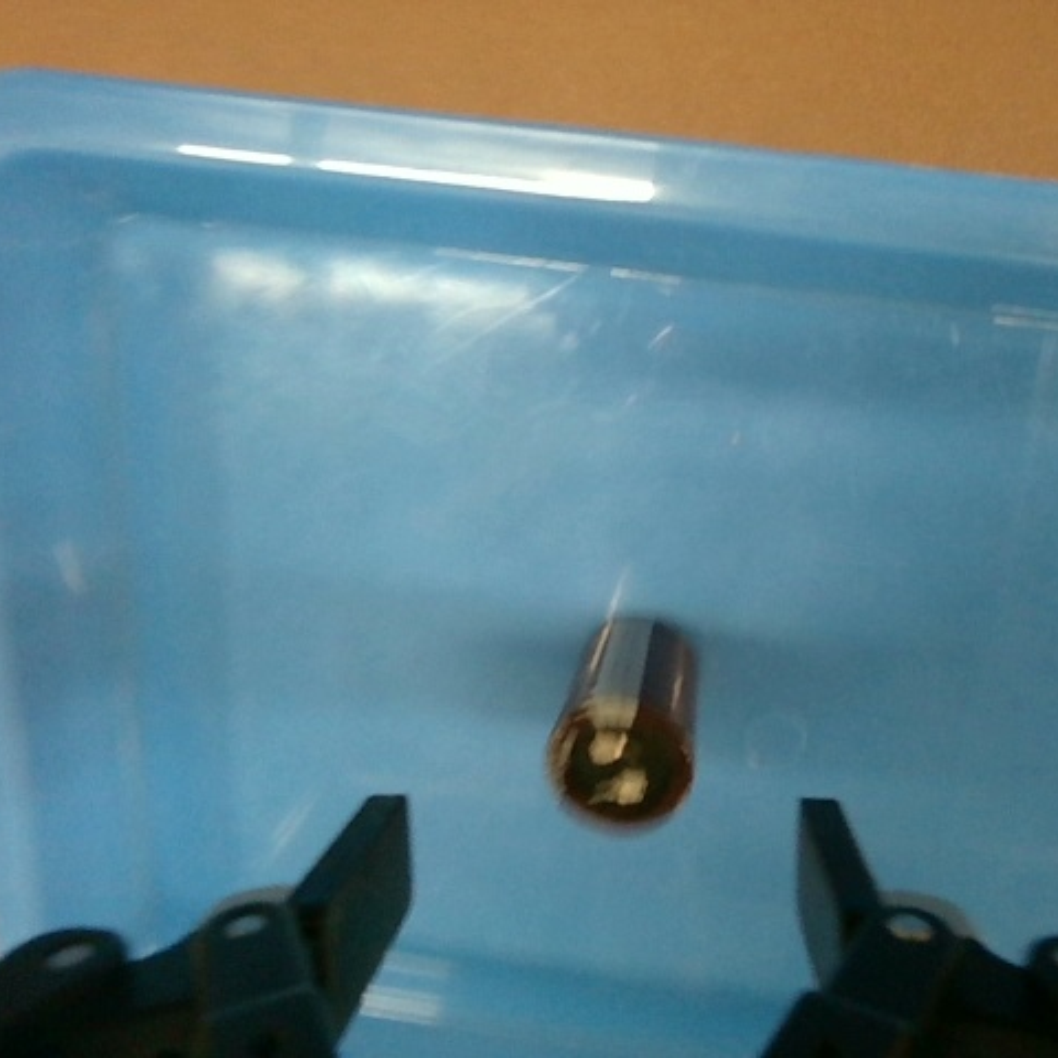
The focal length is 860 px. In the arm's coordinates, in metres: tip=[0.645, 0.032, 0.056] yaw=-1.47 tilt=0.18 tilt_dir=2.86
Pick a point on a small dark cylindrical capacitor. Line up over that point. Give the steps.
Small dark cylindrical capacitor: pixel (620, 739)
Going straight down, the gripper lands at: (604, 844)
Error right in the image ≈ 0.004 m
Error up in the image ≈ 0.022 m
Image right, in the arm's axes = (cos(yaw), sin(yaw)) = (cos(-1.47), sin(-1.47)) = (0.101, -0.995)
Image up, in the arm's axes = (-sin(yaw), cos(yaw)) = (0.995, 0.101)
Move = error right * image right + error up * image up = 0.004 * (0.101, -0.995) + 0.022 * (0.995, 0.101) = (0.022, -0.002) m
Target = tip + move = (0.645, 0.032) + (0.022, -0.002) = (0.667, 0.030) m
Length of the move = sqrt(0.022^2 + (-0.002)^2) = 0.022 m
Lined up before moving (within 0.02 m)? 0.022 >= 0.02, so no
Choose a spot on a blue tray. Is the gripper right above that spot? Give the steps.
Blue tray: pixel (342, 402)
Going straight down, the gripper lands at: (604, 844)
Error right in the image ≈ -0.066 m
Error up in the image ≈ 0.084 m
Image right, in the arm's axes = (cos(yaw), sin(yaw)) = (cos(-1.47), sin(-1.47)) = (0.101, -0.995)
Image up, in the arm's axes = (-sin(yaw), cos(yaw)) = (0.995, 0.101)
Move = error right * image right + error up * image up = -0.066 * (0.101, -0.995) + 0.084 * (0.995, 0.101) = (0.077, 0.074) m
Target = tip + move = (0.645, 0.032) + (0.077, 0.074) = (0.722, 0.106) m
Length of the move = sqrt(0.077^2 + 0.074^2) = 0.107 m
Lined up (within 0.02 m)? 0.107 >= 0.02, so no
